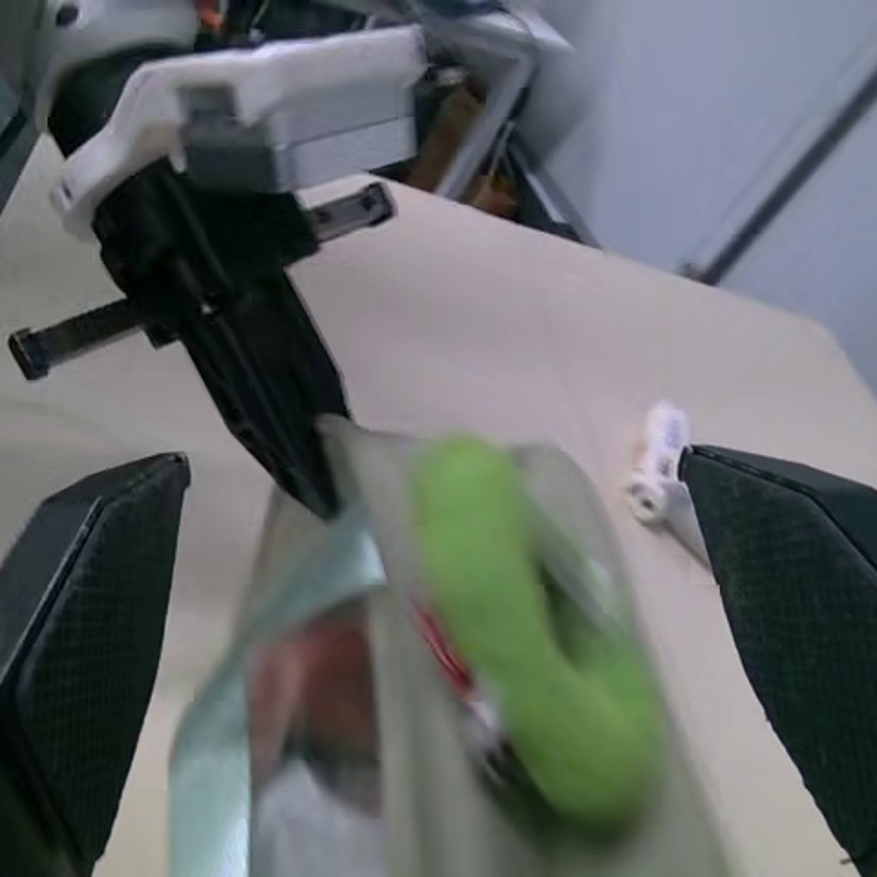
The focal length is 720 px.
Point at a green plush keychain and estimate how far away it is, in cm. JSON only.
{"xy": [570, 689], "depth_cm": 13.5}
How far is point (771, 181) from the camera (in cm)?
98.6
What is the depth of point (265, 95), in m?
0.134
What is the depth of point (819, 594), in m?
0.073
